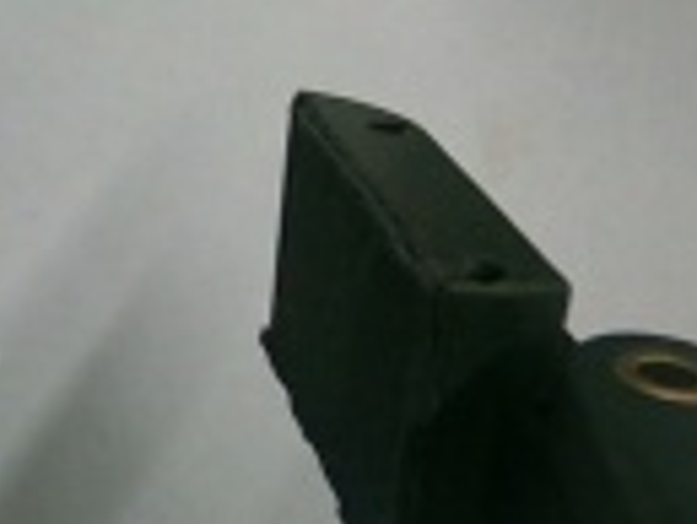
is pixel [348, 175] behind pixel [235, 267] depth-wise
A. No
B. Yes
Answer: A
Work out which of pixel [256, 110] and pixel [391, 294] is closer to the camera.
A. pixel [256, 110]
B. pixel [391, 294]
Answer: B
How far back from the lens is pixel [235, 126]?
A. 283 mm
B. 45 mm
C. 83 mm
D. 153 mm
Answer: D
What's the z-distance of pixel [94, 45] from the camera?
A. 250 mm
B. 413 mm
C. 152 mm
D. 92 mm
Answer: C
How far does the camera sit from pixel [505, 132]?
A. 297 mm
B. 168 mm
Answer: B
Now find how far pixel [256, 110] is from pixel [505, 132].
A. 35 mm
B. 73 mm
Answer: A
